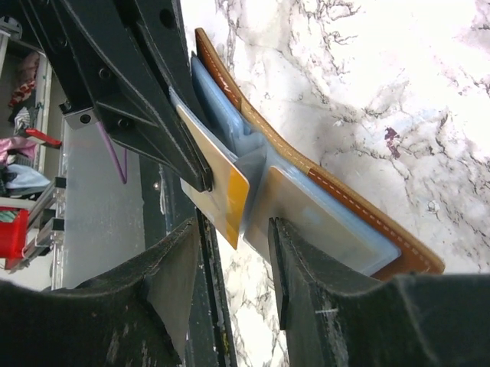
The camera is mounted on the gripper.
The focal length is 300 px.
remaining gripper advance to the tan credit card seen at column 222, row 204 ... 1 centimeter
